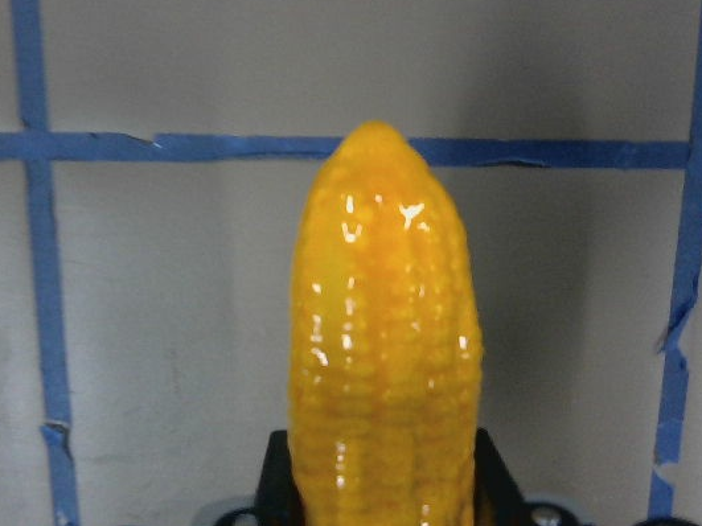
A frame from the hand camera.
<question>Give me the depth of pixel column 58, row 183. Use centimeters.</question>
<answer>Depth: 20.5 centimeters.</answer>
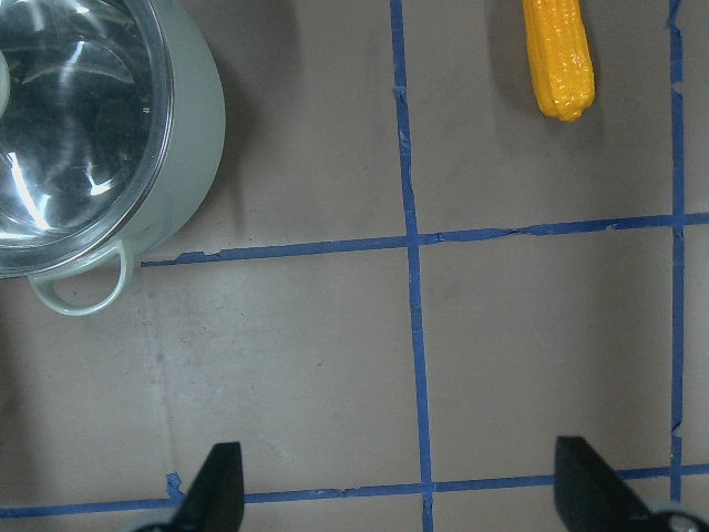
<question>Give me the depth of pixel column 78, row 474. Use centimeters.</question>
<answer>Depth: 49.3 centimeters.</answer>
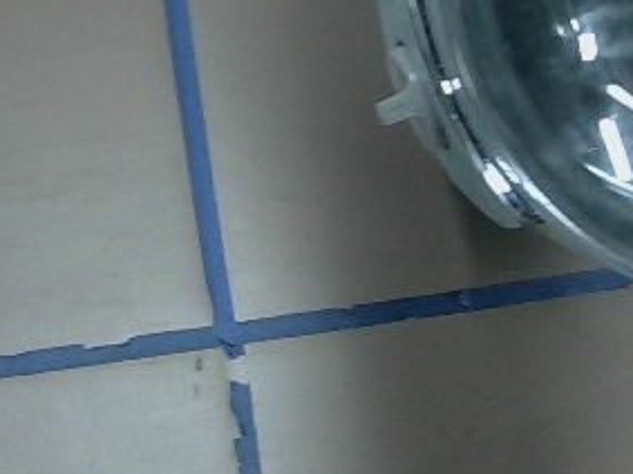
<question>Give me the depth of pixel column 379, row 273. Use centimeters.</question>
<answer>Depth: 45.0 centimeters.</answer>
